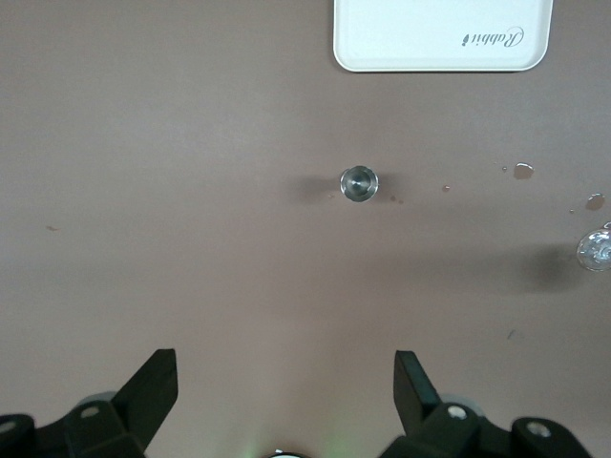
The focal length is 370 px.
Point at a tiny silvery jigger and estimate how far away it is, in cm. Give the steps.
Pixel: (359, 183)
Edges: (359, 166), (359, 201)
Apparent span = 201 - 166 = 35 px
True span ≈ 4.9 cm
Depth = focal length * true span / apparent span = 370 * 4.9 / 35 = 51.8 cm
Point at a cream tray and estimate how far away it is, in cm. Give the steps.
Pixel: (442, 35)
Edges: (333, 36), (548, 36)
Apparent span = 548 - 333 = 215 px
True span ≈ 31.0 cm
Depth = focal length * true span / apparent span = 370 * 31.0 / 215 = 53.3 cm
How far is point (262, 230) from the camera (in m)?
0.613
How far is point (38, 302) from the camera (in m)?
0.662
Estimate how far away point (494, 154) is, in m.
0.570
